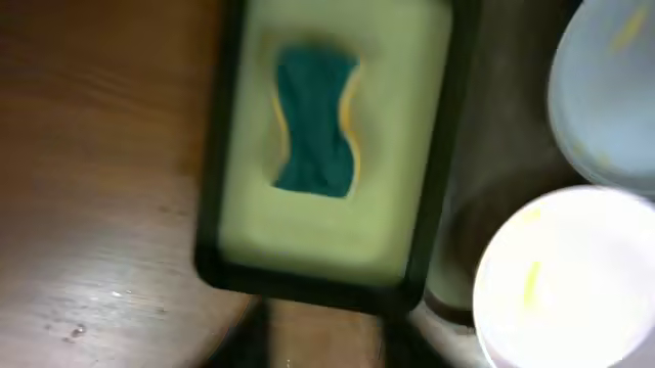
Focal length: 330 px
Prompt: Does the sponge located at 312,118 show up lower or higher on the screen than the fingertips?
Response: higher

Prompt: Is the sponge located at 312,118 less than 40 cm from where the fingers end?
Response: yes

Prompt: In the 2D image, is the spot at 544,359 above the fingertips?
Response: no

